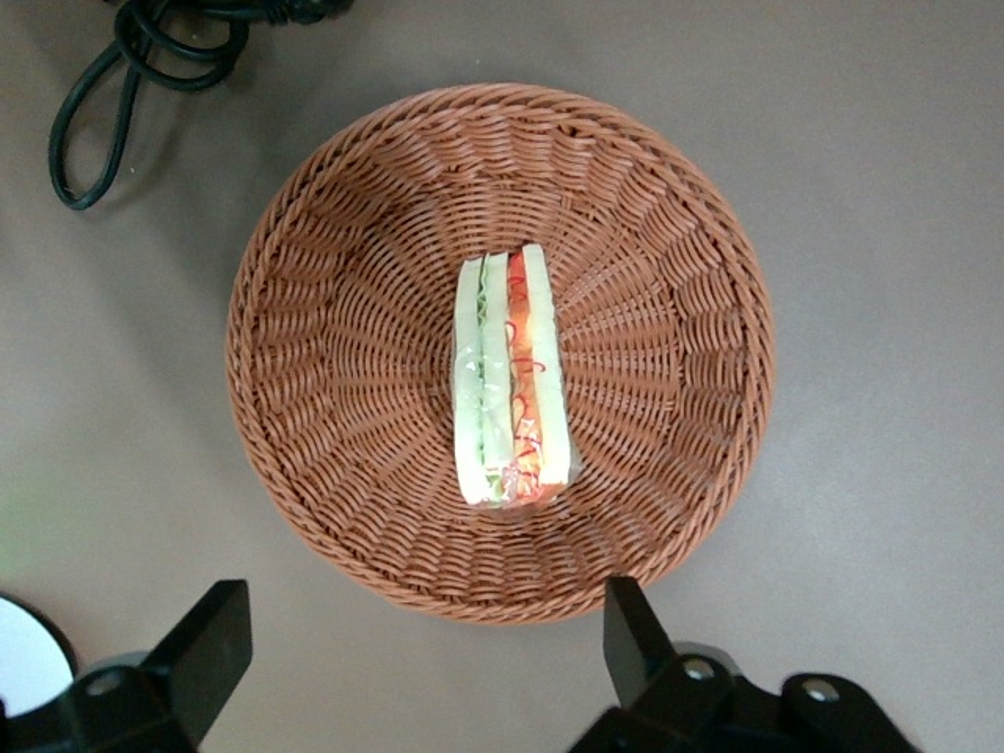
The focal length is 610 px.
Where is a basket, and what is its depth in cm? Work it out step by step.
Location: (447, 176)
Edges: (226, 353), (771, 353)
Size in the image = 771 - 226 = 545 px
True size ~ 28.7 cm
Distance = focal length * true size / size in the image = 610 * 28.7 / 545 = 32.1 cm
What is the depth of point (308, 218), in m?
0.322
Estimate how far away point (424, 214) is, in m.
0.349
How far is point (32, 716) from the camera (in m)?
0.101
